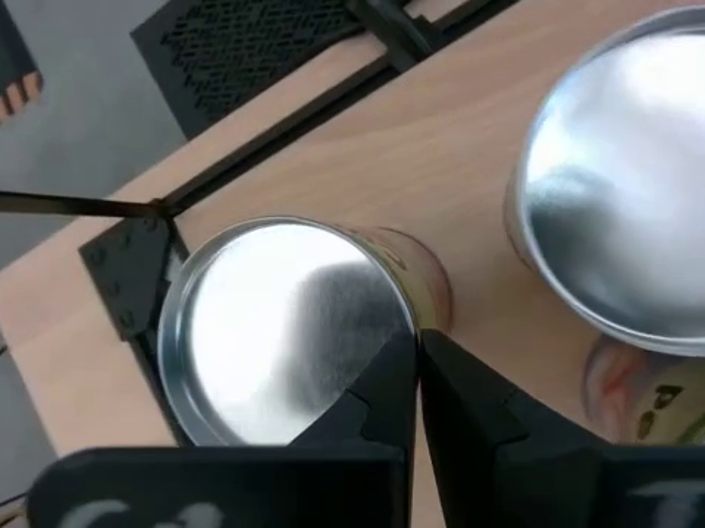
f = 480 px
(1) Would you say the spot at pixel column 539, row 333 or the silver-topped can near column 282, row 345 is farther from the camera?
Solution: spot at pixel column 539, row 333
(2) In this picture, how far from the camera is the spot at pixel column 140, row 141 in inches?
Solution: 48.7
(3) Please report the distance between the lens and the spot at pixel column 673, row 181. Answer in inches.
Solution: 3.6
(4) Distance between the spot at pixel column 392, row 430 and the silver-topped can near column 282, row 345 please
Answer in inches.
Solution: 2.9
